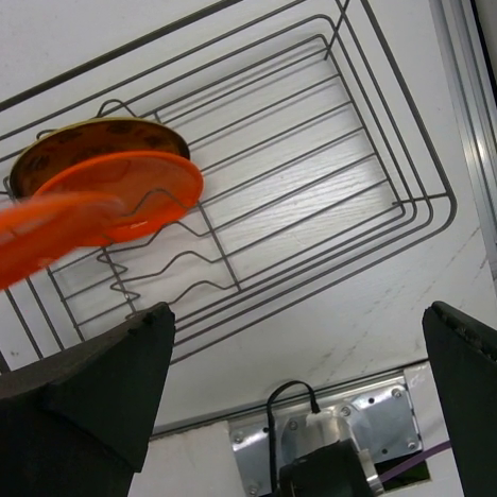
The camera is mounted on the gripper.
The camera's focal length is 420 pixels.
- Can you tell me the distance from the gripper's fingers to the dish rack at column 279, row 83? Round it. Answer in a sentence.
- The fingertips are 36 centimeters from the dish rack.
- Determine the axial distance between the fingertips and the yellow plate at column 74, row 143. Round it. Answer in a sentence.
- The yellow plate at column 74, row 143 is 20 centimeters ahead.
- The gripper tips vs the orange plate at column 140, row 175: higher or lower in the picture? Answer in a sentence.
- In the picture, the gripper tips appear lower than the orange plate at column 140, row 175.
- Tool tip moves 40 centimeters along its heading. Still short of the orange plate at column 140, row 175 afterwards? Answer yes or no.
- no
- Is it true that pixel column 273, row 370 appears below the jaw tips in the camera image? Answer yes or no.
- Yes.
